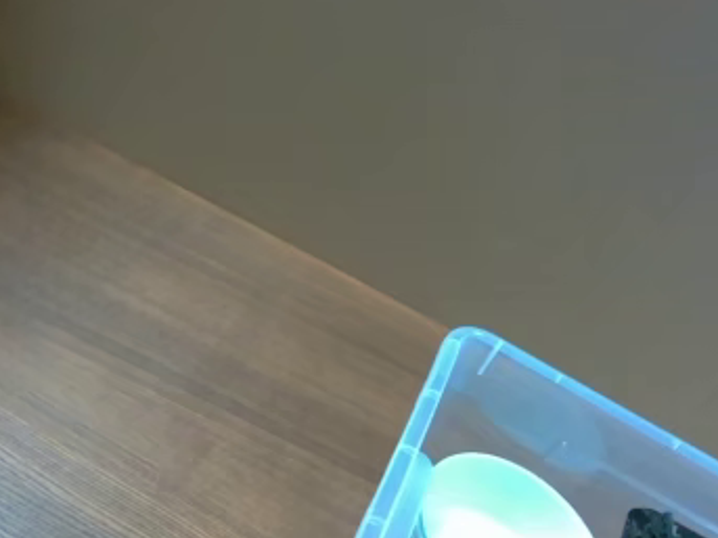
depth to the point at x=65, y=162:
26.1 inches
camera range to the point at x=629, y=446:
17.1 inches
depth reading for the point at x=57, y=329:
19.0 inches
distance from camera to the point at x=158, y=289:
22.1 inches
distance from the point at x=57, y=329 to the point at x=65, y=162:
9.7 inches
